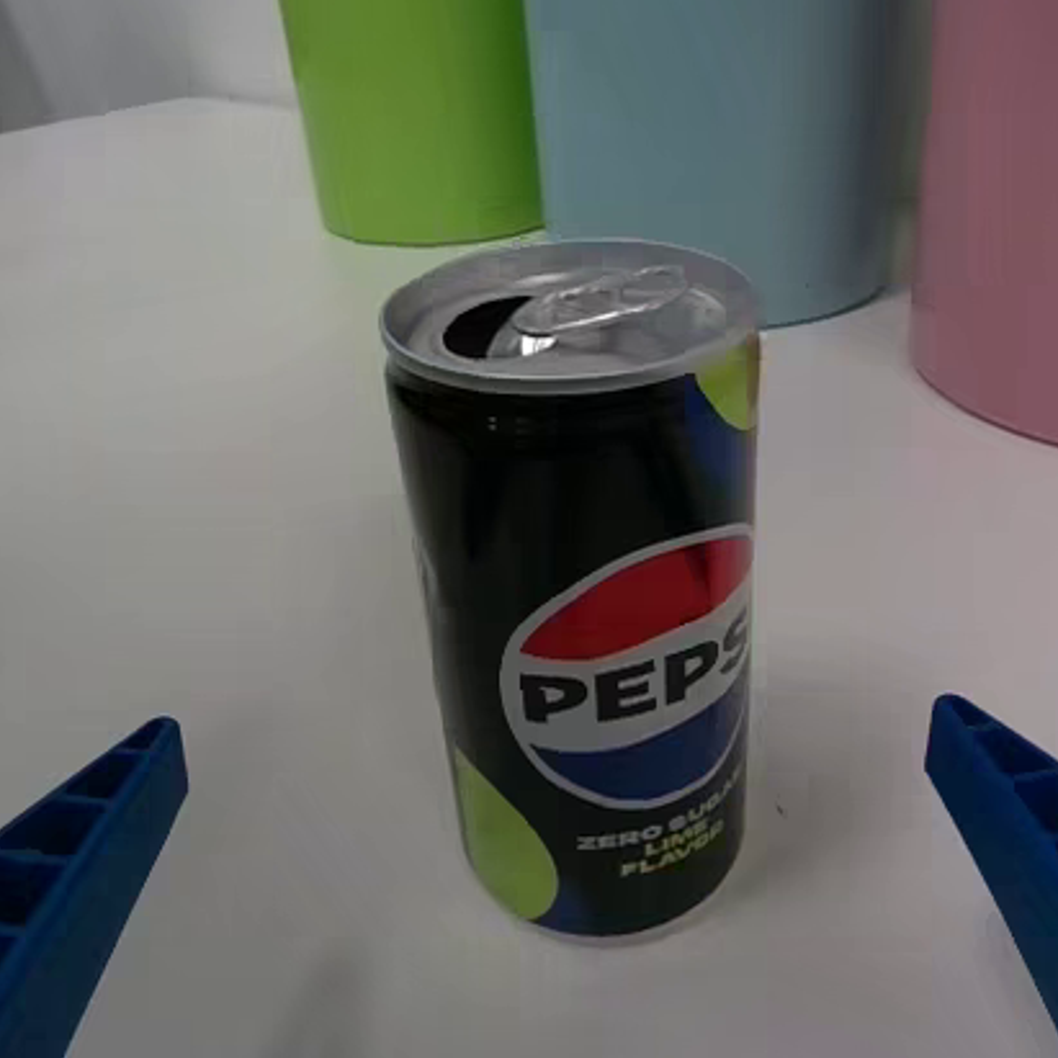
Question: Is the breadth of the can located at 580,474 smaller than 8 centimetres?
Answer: Yep

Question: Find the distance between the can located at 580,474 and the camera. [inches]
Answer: 5 inches

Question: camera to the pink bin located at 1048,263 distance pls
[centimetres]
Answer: 28 centimetres

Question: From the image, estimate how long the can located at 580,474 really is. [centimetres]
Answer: 11 centimetres

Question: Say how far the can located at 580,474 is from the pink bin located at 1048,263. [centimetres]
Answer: 21 centimetres

